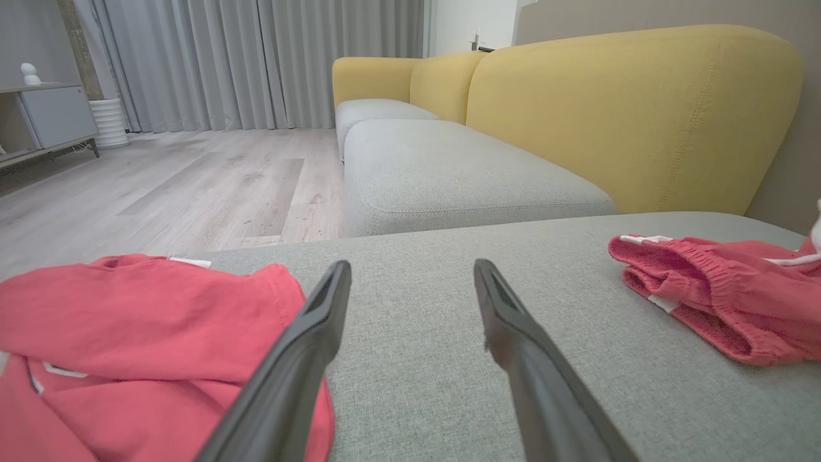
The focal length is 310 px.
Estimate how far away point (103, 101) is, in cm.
219.8
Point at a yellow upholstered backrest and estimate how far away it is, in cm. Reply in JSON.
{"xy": [651, 108], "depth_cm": 64.1}
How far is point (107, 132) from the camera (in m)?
2.281
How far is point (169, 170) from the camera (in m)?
1.877
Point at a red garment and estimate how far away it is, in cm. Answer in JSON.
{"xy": [742, 297], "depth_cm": 20.4}
